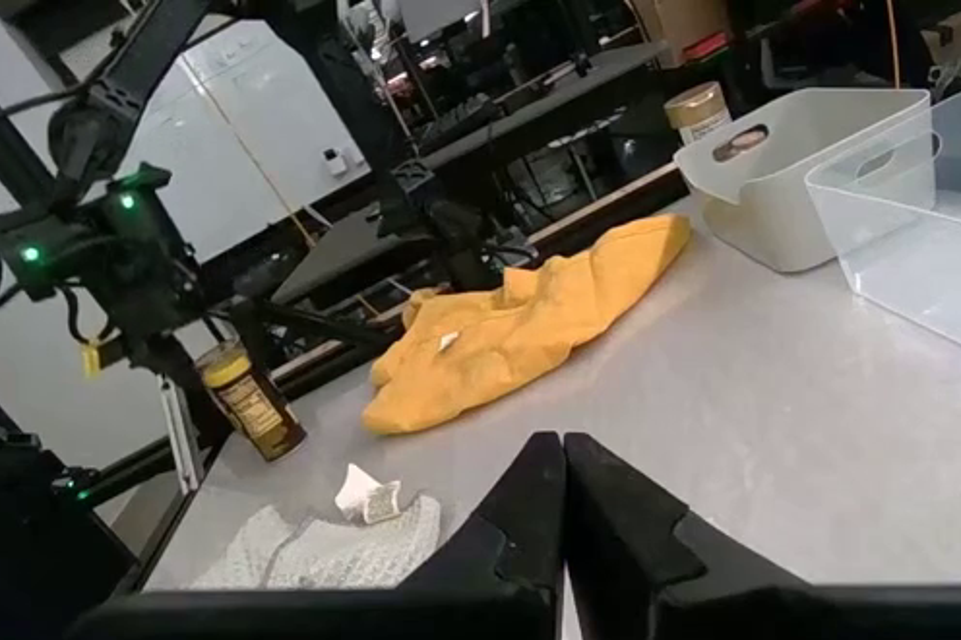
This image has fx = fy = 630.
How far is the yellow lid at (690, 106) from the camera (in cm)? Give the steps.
True span ≈ 5.9 cm
Edges: (668, 117), (721, 93)
Apparent span = sqrt((721 - 668)^2 + (117 - 93)^2) = 58 px
Distance from the camera = focal length * true span / apparent span = 630 * 5.9 / 58 = 64.1 cm
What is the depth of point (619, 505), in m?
0.08
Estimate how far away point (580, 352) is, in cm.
53.3
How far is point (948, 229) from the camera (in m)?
0.30
